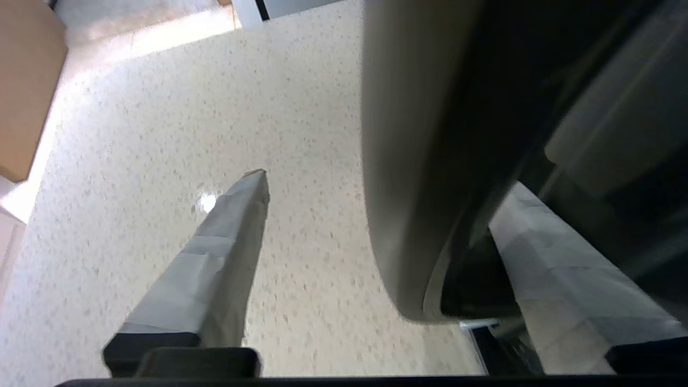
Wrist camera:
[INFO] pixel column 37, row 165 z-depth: 152 centimeters
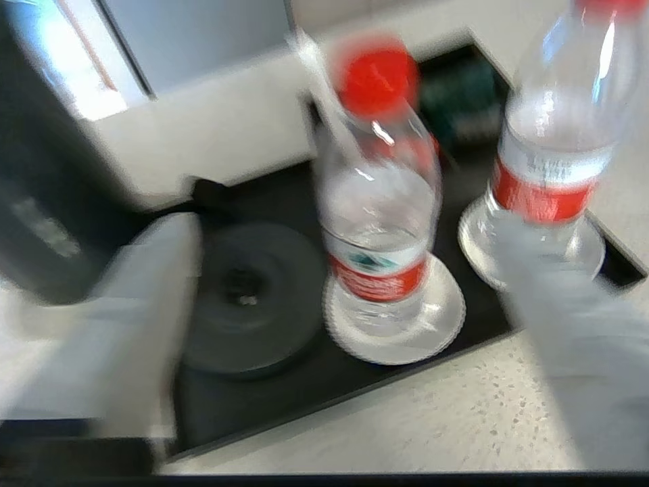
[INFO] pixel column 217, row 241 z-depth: 43 centimeters
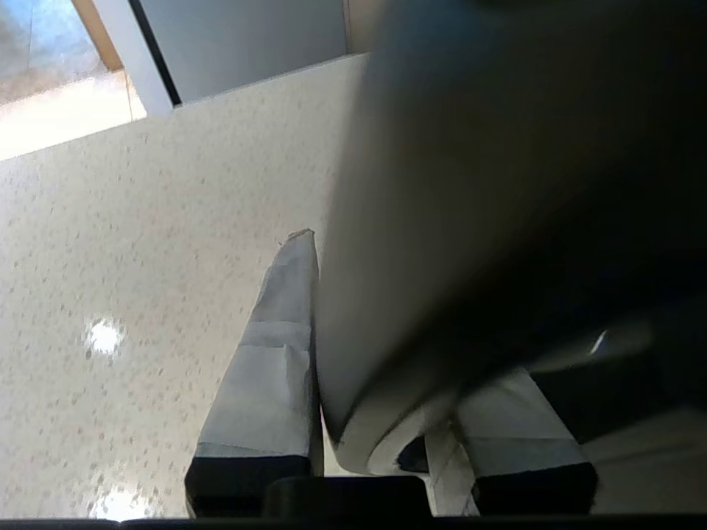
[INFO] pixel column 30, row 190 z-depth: 38 centimeters
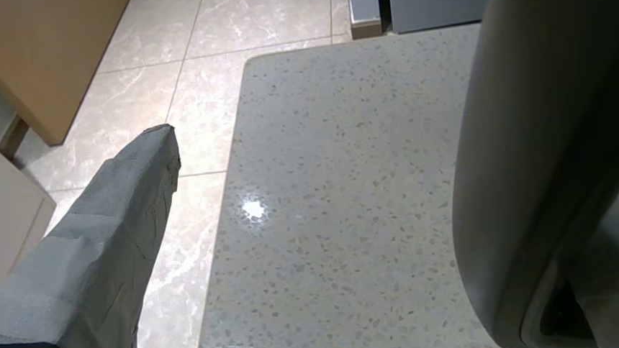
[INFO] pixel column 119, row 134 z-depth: 163 centimeters
